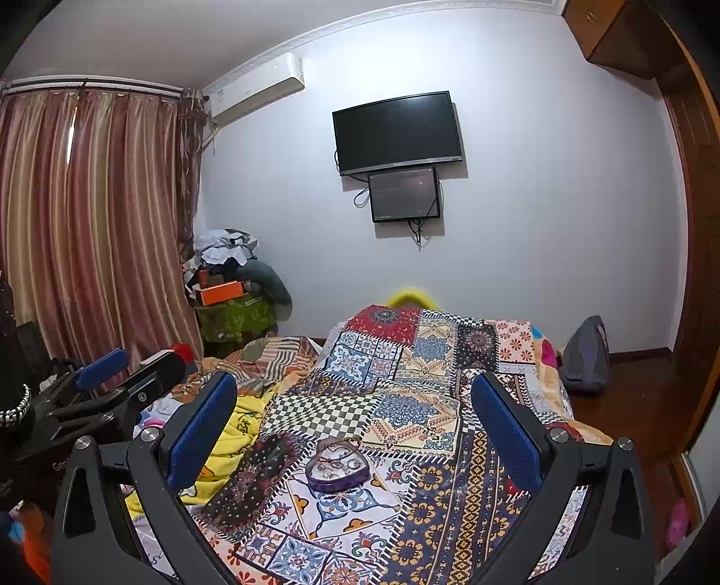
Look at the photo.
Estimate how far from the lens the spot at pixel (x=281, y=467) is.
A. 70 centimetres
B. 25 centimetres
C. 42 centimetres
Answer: C
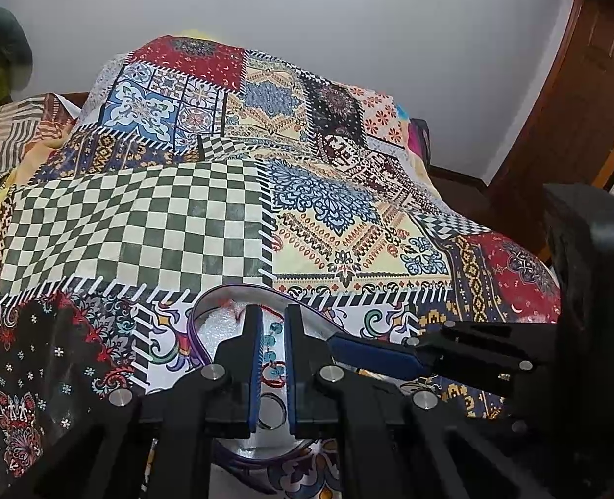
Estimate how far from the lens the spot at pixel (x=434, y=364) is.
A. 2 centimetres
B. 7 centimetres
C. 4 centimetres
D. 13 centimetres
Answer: D
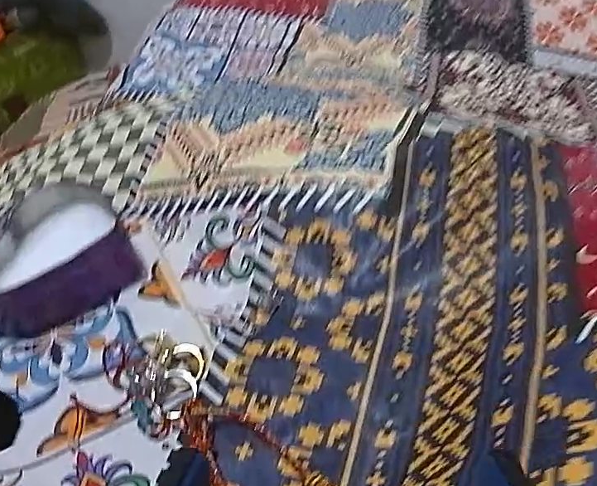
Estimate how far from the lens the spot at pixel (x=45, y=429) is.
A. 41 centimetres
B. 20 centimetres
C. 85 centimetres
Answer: B
